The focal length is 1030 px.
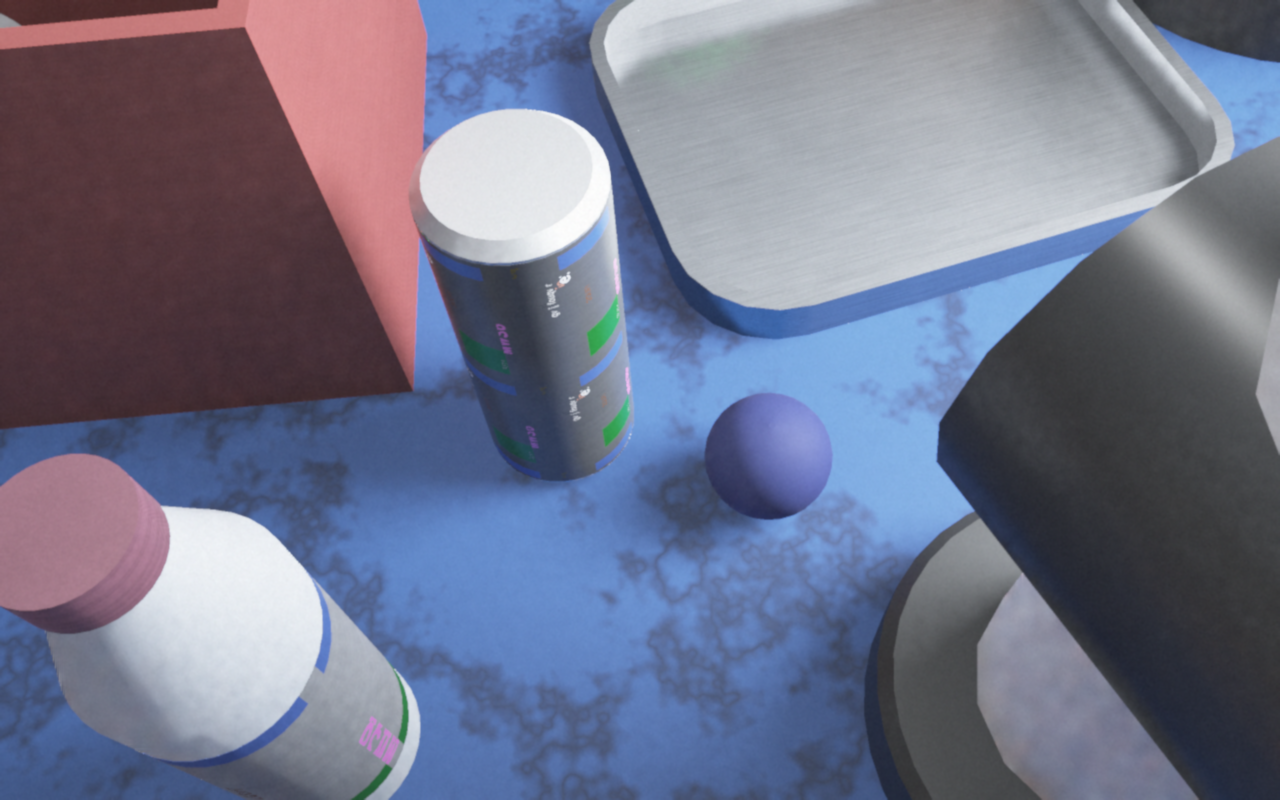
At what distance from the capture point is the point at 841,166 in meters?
0.434

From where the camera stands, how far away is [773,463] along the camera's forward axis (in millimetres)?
325

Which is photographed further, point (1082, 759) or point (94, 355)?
point (94, 355)

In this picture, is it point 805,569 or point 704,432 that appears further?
point 704,432

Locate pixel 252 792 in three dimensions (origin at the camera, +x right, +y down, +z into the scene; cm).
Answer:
(-9.9, 10.0, 26.1)

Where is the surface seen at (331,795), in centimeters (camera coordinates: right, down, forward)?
(-8.5, 10.9, 28.4)

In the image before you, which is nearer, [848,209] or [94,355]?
[94,355]

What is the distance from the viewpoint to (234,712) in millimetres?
215

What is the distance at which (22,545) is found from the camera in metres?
0.181

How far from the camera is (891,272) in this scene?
1.261 feet

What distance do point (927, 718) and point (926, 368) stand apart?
0.144 metres

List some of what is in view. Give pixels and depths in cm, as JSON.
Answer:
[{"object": "tray", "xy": [890, 144], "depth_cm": 43.9}, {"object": "ball", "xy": [768, 456], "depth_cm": 32.5}]

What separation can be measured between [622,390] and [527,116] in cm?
10.1

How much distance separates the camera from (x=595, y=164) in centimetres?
26.6

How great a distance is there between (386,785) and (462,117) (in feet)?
0.946

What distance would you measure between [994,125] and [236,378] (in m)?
0.326

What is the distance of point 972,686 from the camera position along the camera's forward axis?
292 millimetres

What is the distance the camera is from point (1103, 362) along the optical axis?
17.0 cm
